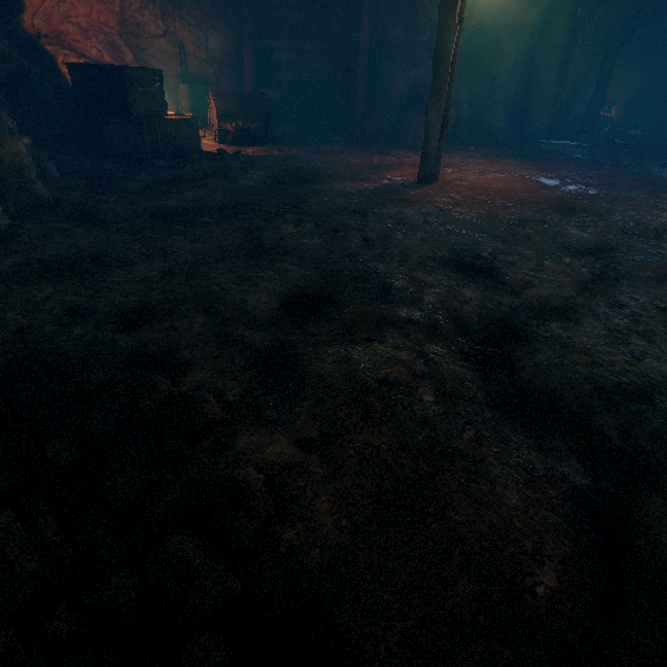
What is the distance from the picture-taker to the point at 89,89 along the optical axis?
33.8ft

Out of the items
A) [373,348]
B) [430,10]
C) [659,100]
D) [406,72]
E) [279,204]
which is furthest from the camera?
[659,100]

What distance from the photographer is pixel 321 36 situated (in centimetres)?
1525

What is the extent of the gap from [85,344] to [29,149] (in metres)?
6.30

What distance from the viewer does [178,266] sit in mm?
5337

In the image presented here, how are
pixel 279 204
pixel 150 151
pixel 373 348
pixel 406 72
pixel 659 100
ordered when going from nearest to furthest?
pixel 373 348, pixel 279 204, pixel 150 151, pixel 406 72, pixel 659 100

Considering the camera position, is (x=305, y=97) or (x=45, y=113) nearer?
(x=45, y=113)

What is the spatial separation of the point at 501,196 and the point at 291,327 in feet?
22.6

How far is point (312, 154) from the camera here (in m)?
11.9

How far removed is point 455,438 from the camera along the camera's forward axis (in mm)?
2793

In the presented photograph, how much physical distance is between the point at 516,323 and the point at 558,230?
353 cm

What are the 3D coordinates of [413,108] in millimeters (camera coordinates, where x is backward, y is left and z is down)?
(-14672, -2640, -7253)

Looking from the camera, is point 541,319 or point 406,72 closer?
point 541,319

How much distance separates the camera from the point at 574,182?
1050 centimetres

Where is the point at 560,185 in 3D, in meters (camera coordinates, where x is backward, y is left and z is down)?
(-10.11, -5.20, -3.36)

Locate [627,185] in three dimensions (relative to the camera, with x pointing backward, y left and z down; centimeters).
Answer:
(-1050, -700, -351)

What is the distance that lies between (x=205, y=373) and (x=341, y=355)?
105 cm

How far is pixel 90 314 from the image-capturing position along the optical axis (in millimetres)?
4195

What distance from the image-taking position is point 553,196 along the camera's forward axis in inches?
358

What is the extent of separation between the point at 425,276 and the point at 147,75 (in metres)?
8.32

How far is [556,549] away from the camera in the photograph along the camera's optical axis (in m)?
2.25

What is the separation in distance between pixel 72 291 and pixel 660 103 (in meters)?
27.6

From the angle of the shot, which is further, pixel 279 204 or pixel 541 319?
pixel 279 204
